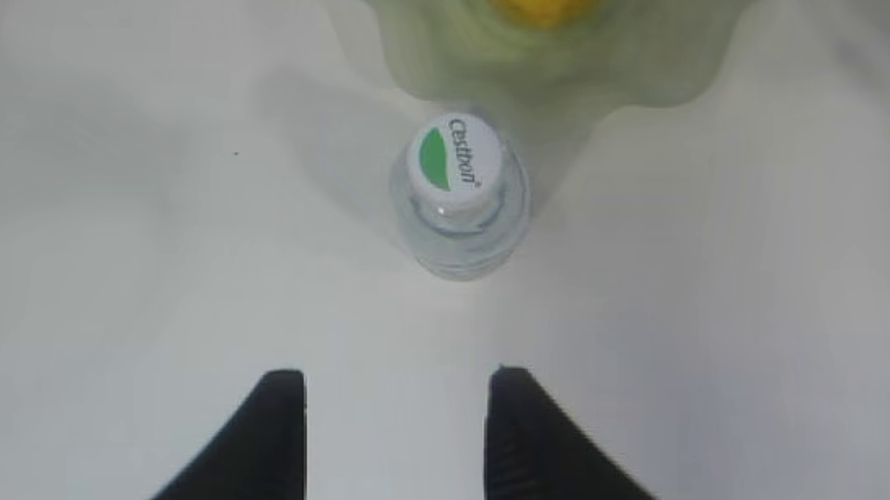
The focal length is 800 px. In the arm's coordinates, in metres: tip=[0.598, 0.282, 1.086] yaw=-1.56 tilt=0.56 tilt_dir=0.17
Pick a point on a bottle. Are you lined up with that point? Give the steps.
Bottle: at (460, 185)
Spot straight below the gripper: (442, 380)
Offset right in the picture ≈ 0.010 m
Offset up in the picture ≈ 0.066 m
Picture right, in the arm's axes = (cos(yaw), sin(yaw)) = (cos(-1.56), sin(-1.56)) = (0.011, -1.000)
Picture up, in the arm's axes = (-sin(yaw), cos(yaw)) = (1.000, 0.011)
Move = offset right × picture right + offset up × picture up = 0.010 × (0.011, -1.000) + 0.066 × (1.000, 0.011) = (0.066, -0.009) m
New position = tip + move = (0.598, 0.282) + (0.066, -0.009) = (0.664, 0.273) m
Length of the move = √(0.066² + (-0.009)²) = 0.067 m
Lined up (within 0.02 m)? 0.067 ≥ 0.02, so no
